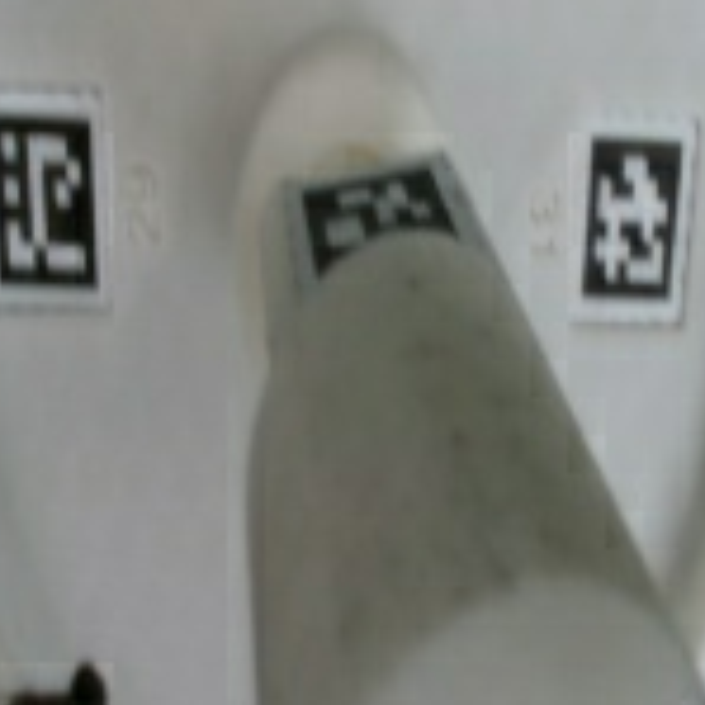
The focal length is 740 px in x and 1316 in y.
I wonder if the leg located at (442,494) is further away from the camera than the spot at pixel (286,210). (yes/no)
no
